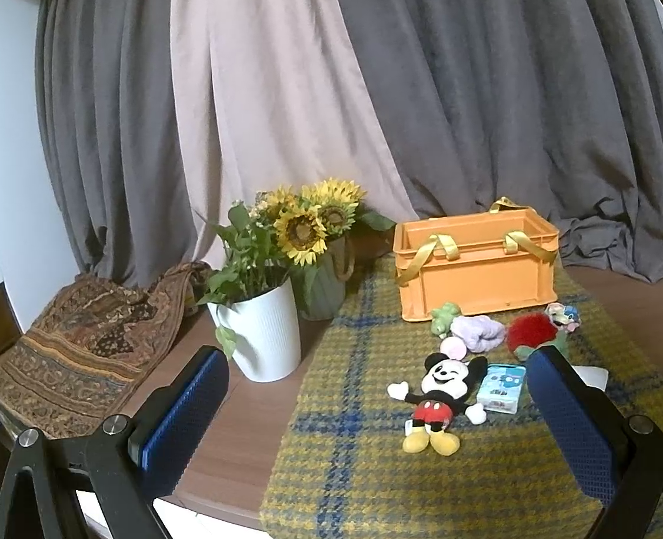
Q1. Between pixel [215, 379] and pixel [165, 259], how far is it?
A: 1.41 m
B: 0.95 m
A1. B

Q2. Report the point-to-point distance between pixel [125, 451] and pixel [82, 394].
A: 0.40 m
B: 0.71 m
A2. B

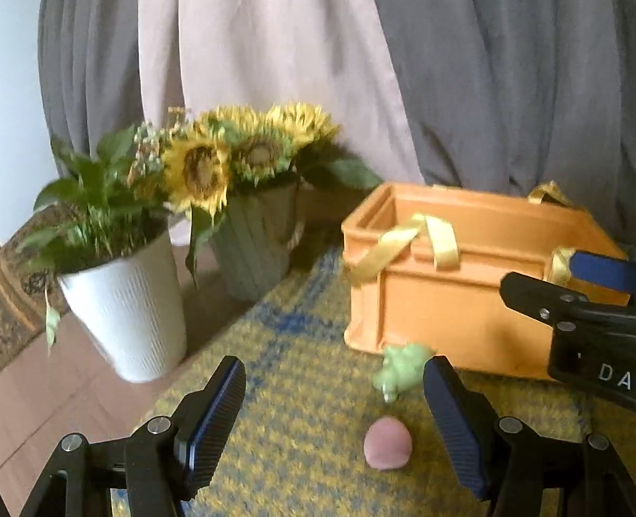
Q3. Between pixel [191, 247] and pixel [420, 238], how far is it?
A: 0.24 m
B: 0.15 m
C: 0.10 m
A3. A

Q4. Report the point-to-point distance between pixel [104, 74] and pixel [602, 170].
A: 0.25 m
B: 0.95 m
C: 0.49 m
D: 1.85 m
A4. B

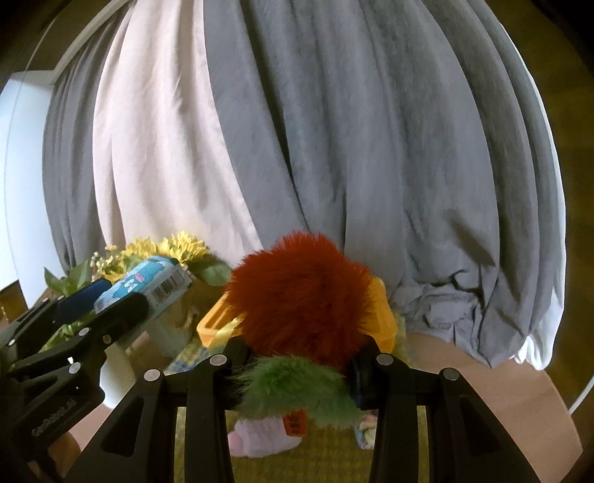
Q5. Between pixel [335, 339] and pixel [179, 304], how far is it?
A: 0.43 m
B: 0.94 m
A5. A

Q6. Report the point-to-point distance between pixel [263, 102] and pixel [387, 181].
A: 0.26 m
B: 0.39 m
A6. A

